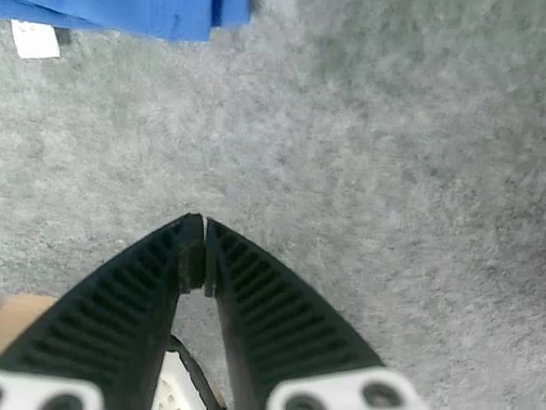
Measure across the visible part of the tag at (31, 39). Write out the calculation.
True size: about 1.6 cm
Edges: (13, 39), (56, 39)
Size in the image = 56 - 13 = 43 px
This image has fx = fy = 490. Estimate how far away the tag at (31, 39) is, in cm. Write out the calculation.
Distance from the camera = focal length * true size / size in the image = 490 * 1.6 / 43 = 18.2 cm
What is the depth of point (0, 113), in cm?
19.3
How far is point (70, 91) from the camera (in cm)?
18.6
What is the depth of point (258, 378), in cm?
8.1
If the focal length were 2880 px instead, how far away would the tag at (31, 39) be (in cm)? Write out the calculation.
Distance from the camera = focal length * true size / size in the image = 2880 * 1.6 / 43 = 107.2 cm
